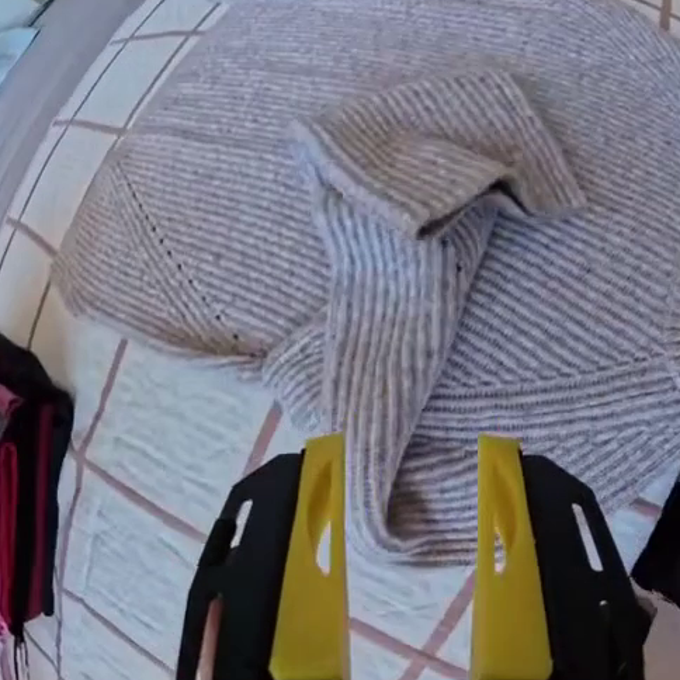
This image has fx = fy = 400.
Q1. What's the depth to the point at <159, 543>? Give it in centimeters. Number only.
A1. 36.1

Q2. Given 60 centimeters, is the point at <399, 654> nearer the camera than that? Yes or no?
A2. Yes

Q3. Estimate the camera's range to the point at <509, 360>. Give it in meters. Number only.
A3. 0.278

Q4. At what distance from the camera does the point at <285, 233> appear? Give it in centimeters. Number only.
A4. 36.2

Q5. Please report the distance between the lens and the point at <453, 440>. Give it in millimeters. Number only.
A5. 277

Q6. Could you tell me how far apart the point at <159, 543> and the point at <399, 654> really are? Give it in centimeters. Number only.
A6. 27.2

